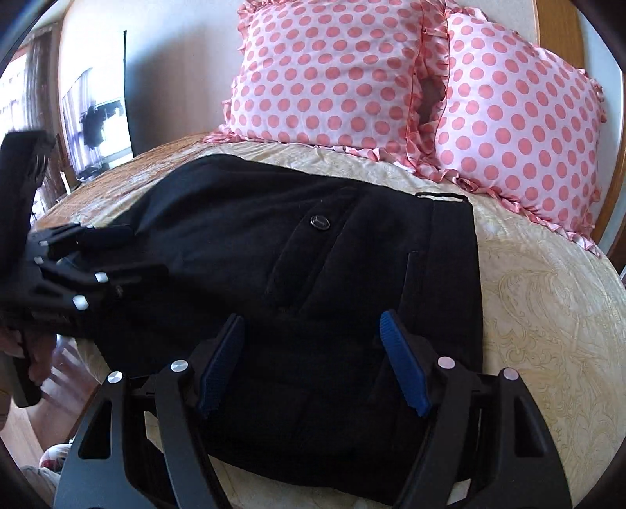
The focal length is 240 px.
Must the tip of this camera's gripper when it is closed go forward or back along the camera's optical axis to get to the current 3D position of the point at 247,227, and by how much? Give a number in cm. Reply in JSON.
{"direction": "forward", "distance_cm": 4.3}

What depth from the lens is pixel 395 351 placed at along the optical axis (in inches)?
3.48

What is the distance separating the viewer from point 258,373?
103 mm

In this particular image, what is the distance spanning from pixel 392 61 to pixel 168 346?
1.663 ft

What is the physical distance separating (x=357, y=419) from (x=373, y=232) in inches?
4.60

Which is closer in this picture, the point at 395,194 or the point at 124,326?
the point at 124,326

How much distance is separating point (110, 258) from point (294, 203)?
176mm

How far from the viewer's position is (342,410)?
91mm

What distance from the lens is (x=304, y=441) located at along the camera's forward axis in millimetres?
80

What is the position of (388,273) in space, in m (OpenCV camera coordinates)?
(0.045, 0.010, 0.136)

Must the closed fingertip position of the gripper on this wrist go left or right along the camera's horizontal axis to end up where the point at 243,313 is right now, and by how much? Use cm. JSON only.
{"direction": "left", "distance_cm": 3.7}

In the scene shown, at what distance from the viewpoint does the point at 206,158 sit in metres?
0.258

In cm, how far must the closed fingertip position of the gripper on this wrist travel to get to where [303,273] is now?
2.9

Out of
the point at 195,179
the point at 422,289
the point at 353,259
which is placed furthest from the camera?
the point at 195,179

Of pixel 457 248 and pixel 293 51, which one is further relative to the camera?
pixel 293 51

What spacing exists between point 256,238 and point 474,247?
15.2 centimetres

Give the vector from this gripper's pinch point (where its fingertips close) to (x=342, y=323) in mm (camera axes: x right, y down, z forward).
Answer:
(14, -2, -10)

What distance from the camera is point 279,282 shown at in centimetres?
13.5

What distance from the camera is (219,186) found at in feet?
0.679

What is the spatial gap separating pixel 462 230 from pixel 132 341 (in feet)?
0.760

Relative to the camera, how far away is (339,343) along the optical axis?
11.3cm

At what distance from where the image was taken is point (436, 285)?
0.409 ft

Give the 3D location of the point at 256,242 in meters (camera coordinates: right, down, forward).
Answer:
(-0.037, -0.009, 0.159)

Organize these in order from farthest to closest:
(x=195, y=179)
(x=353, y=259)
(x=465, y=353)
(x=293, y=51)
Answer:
(x=293, y=51)
(x=195, y=179)
(x=353, y=259)
(x=465, y=353)

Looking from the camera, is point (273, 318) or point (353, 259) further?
point (353, 259)

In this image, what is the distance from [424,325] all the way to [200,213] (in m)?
0.189

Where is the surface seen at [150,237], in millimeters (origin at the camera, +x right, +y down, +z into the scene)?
(-145, -17, 183)
